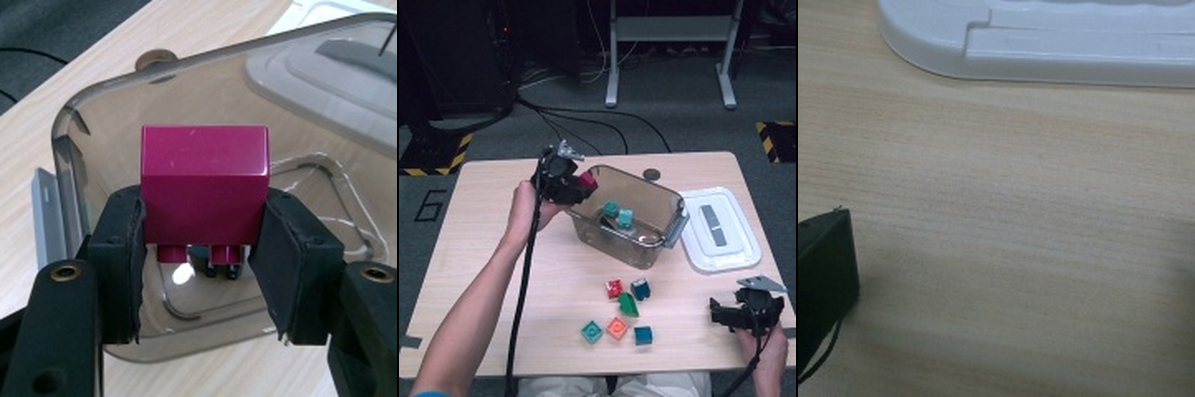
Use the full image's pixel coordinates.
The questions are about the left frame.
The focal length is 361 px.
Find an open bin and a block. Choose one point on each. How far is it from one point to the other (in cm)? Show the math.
Open bin: pixel (281, 50), depth ~ 23.1 cm
Block: pixel (204, 187), depth ~ 9.4 cm
Gap across the image ~ 11.2 cm
Depth gap = 23.1 - 9.4 = 13.7 cm
Total distance = sqrt(gap across the image**2 + depth gap**2) = sqrt(11.2**2 + 13.7**2) = 17.7 cm
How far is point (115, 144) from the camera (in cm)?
26.1
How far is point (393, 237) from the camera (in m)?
0.292
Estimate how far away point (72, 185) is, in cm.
19.7
